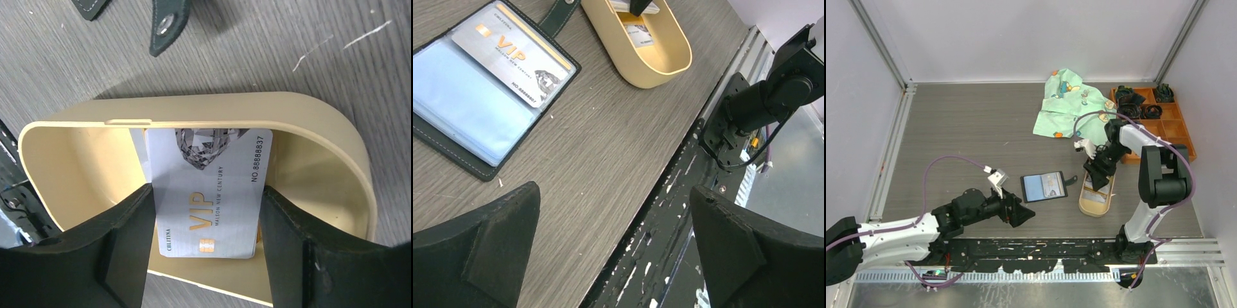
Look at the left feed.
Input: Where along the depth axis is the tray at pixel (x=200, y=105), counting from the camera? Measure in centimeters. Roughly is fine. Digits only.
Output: 12
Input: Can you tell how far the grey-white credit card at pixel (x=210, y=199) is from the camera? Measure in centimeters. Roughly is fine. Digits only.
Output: 13
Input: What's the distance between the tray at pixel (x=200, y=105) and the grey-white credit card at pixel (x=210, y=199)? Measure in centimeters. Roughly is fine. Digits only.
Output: 4
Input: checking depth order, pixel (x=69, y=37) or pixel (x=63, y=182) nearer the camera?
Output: pixel (x=69, y=37)
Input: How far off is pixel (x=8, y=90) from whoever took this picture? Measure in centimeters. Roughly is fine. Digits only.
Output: 21
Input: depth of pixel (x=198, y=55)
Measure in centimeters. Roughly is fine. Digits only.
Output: 14
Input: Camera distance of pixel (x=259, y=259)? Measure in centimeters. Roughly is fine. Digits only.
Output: 17
